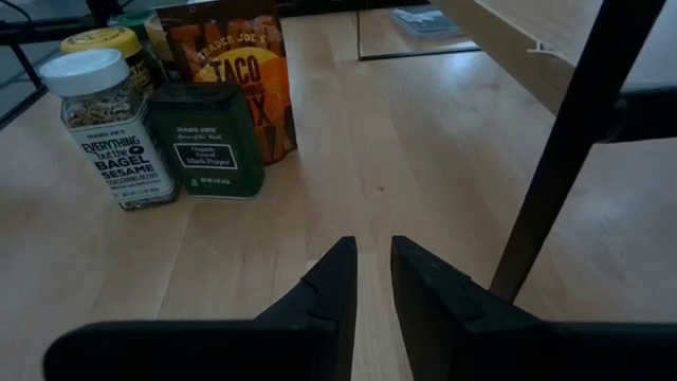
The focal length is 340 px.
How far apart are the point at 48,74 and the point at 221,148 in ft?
0.34

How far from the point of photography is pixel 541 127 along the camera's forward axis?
1.041 feet

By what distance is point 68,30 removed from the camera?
60.9cm

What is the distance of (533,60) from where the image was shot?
8.3 centimetres

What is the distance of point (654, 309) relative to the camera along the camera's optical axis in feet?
0.60

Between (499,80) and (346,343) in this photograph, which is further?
(499,80)

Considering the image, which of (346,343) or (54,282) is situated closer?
(346,343)

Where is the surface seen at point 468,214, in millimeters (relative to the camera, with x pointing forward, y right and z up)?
(242, 90, -16)

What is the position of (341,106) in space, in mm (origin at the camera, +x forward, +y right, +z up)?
(368, 0, 92)

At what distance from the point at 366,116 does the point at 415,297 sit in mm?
288

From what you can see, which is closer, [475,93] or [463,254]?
[463,254]

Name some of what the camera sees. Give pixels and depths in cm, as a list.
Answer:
- black shelf leg (571, 139): 7.0 cm

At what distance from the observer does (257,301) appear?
0.660ft

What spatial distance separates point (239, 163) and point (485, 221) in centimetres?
17.6

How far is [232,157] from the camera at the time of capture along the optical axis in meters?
0.24

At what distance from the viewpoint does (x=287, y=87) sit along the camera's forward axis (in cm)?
27.4

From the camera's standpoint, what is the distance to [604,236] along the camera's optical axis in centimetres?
22.1

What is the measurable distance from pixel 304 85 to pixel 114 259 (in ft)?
0.90
